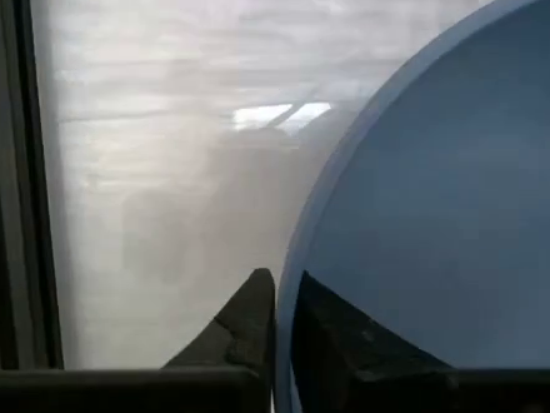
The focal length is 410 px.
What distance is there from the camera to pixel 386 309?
0.126m

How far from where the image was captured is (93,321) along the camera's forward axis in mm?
162

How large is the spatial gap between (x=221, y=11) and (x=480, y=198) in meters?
0.116

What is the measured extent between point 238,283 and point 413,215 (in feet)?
0.251

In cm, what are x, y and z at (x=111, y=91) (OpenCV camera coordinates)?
(-6.5, -4.6, 15.8)

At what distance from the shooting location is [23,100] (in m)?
0.145

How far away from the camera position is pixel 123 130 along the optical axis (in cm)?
15.9

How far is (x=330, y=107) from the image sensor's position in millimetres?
166

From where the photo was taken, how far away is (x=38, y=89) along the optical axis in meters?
0.154

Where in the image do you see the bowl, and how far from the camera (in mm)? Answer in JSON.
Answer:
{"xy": [476, 214], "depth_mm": 130}

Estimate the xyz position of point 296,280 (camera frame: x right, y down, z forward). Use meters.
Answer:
(0.005, 0.018, 0.097)

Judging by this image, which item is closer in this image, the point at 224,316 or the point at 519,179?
the point at 224,316

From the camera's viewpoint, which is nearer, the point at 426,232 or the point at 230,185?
the point at 426,232

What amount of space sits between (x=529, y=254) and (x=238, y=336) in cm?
11.1

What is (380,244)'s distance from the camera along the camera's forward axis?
0.123m

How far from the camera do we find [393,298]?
12.6cm

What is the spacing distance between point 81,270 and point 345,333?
0.424 feet

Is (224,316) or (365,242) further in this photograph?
(365,242)
